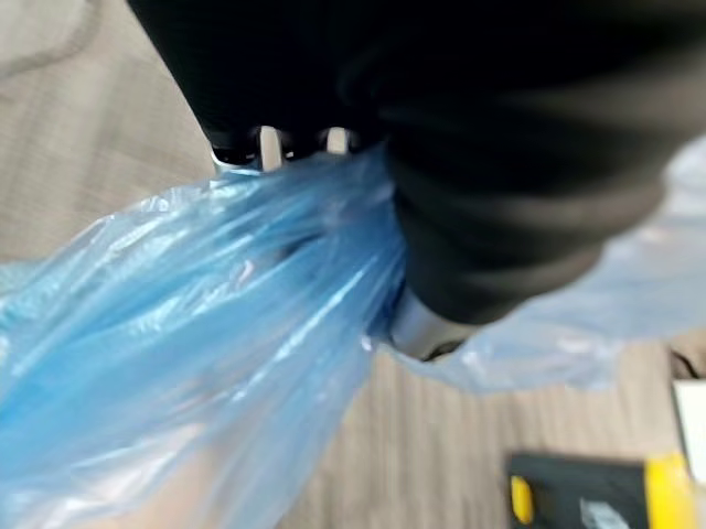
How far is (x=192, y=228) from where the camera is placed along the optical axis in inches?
4.71

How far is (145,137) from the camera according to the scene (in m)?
0.645

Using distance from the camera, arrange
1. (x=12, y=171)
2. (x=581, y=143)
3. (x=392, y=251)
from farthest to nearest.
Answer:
(x=12, y=171) → (x=392, y=251) → (x=581, y=143)

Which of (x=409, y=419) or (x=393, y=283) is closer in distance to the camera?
(x=393, y=283)

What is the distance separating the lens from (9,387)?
127 mm

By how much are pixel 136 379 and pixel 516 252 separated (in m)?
0.130

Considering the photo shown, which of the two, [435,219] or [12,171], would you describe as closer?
[435,219]

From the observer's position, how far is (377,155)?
4.11 inches

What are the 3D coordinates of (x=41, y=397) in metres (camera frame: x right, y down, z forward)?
(-0.114, 0.040, 0.123)

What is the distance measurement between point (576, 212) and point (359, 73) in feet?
0.133

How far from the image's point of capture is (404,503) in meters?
0.810

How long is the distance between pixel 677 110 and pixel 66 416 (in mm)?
182

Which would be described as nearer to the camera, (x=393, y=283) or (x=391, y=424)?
(x=393, y=283)

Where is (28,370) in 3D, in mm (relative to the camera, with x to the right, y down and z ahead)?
(-123, 32, 127)

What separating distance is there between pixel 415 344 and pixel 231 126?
0.078m

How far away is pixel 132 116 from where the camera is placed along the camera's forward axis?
2.097 ft

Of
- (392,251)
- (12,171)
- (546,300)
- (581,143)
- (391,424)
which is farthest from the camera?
(391,424)

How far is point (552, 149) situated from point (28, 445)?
184 millimetres

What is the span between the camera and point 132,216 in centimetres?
15.8

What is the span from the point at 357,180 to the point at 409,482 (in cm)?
88.6

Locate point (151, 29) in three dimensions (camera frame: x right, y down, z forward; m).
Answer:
(-0.038, -0.047, 0.063)

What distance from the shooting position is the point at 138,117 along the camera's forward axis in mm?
644

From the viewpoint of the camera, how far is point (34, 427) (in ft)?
0.405
